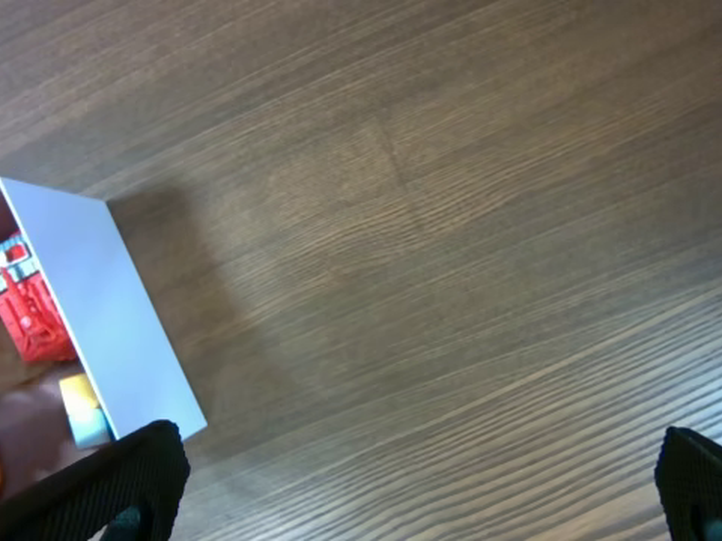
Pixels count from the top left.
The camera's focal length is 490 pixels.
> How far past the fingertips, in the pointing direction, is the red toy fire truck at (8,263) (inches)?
7.9 in
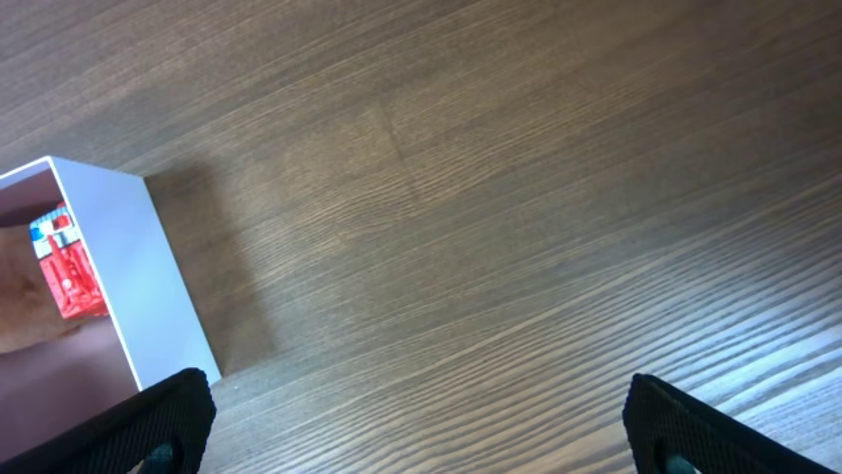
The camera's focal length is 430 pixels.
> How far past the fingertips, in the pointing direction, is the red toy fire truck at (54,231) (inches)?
7.9 in
